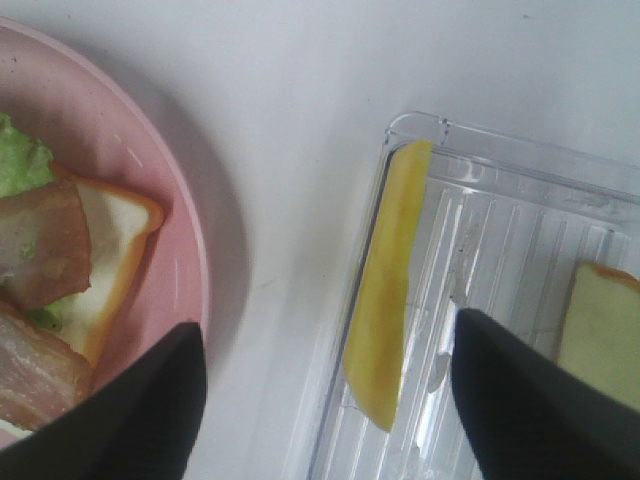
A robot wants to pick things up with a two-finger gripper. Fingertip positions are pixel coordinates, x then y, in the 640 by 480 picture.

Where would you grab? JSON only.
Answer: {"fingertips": [[329, 254], [425, 272]]}

